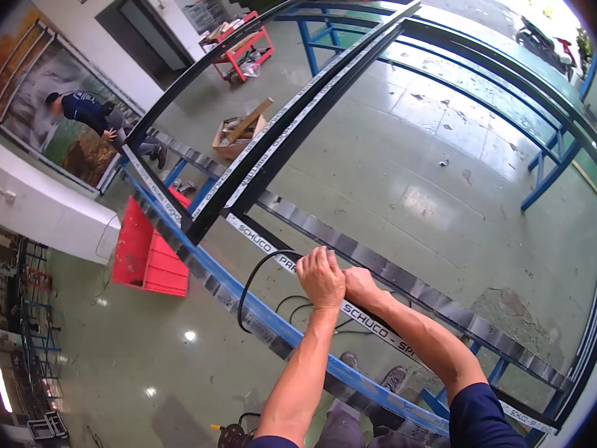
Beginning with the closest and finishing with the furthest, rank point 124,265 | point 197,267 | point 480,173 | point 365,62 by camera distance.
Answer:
point 197,267 < point 365,62 < point 480,173 < point 124,265

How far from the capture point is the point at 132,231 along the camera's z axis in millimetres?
1565

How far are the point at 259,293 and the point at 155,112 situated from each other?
1.32 metres

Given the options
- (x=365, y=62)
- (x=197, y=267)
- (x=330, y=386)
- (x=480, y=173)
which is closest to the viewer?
(x=330, y=386)

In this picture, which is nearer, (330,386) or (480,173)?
(330,386)

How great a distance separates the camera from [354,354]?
1.11 meters

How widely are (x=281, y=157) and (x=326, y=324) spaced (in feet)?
1.59

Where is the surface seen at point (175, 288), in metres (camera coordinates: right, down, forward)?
(-0.896, 0.472, 1.455)

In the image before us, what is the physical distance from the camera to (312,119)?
0.69 m

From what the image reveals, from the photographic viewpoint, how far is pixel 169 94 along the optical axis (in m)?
1.10

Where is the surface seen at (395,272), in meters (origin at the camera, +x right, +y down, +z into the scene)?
(0.227, 0.113, 0.499)

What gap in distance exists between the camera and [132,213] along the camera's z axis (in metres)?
1.58

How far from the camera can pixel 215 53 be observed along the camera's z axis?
1142mm

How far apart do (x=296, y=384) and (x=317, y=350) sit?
0.08 meters

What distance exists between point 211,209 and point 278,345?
16.75 inches

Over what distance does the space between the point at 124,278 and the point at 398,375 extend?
6.724 ft

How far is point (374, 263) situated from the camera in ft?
1.69

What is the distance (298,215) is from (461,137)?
1.58 metres

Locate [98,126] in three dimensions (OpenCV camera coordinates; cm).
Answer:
(-183.5, -90.5, 136.3)

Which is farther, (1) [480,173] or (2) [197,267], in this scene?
(1) [480,173]

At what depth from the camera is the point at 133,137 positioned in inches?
40.33

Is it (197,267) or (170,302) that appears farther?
(170,302)

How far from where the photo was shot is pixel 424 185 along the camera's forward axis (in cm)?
135.4
